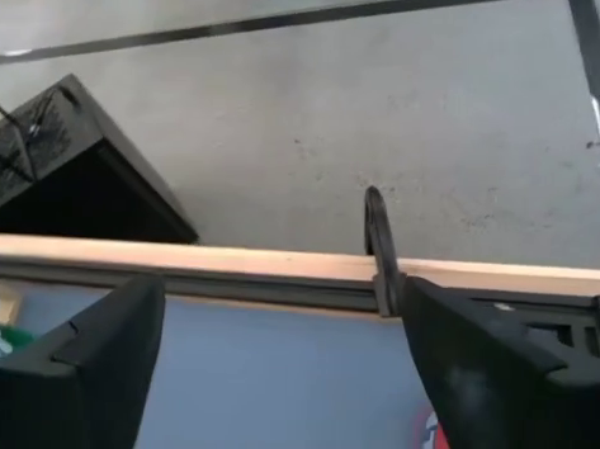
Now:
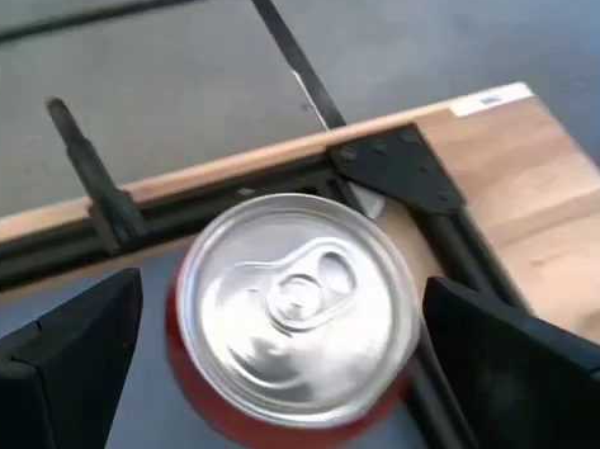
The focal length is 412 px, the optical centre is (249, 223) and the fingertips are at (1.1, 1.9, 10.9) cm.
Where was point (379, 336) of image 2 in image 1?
out of view
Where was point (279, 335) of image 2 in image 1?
out of view
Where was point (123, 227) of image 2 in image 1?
[396, 301]
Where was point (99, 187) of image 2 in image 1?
[386, 257]
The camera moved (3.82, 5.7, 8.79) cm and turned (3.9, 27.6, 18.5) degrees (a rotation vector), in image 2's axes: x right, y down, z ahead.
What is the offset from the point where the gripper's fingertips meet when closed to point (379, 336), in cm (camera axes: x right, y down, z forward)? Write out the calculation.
Match in image 1: out of view, so can't triangulate
Depth by eye ≈ 9.9 cm
Right of the camera = (x - centre x) × depth / focal length = (379 - 249) × 9.9 / 412 = 3.1 cm
Down from the camera = (y - centre y) × depth / focal length = (336 - 223) × 9.9 / 412 = 2.7 cm
From the fingertips = (right, down, depth) - fingertips = (3.1, 2.7, 9.9) - (1.1, 1.9, 10.9) = (2.0, 0.8, -1.0) cm
Is that point where the fingertips would close? maybe
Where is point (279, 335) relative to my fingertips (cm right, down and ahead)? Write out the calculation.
Match in image 1: out of view, so can't triangulate
Depth by eye ≈ 9.9 cm
Right of the camera = (x - centre x) × depth / focal length = (279 - 249) × 9.9 / 412 = 0.7 cm
Down from the camera = (y - centre y) × depth / focal length = (335 - 223) × 9.9 / 412 = 2.7 cm
From the fingertips = (right, down, depth) - fingertips = (0.7, 2.7, 9.9) - (1.1, 1.9, 10.9) = (-0.4, 0.8, -1.0) cm
Is that point where the fingertips would close? yes
